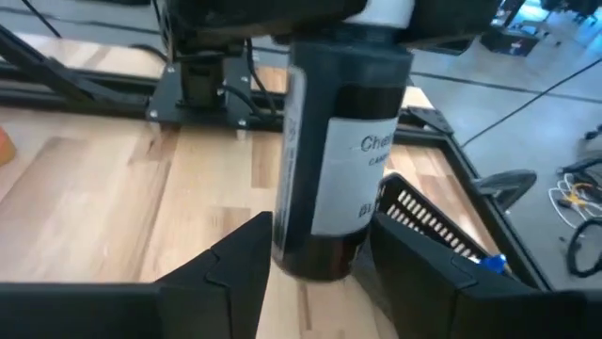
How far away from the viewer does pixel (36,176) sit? 12.1 in
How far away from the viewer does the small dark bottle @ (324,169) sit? 3.2 in
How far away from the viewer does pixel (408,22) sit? 3.1 in
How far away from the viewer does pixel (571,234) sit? 66.6 in
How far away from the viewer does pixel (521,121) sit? 98.7 in
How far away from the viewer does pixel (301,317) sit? 10.4 in
